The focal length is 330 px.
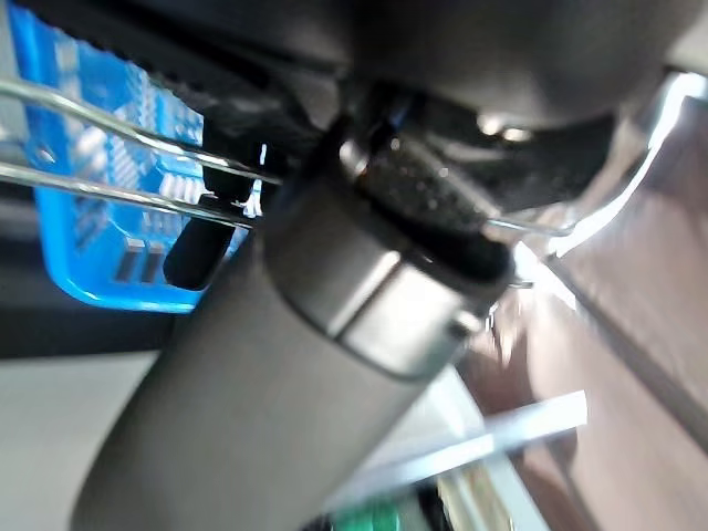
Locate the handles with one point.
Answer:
(124, 127)

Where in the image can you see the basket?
[87,267]

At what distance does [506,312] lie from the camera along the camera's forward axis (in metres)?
1.148
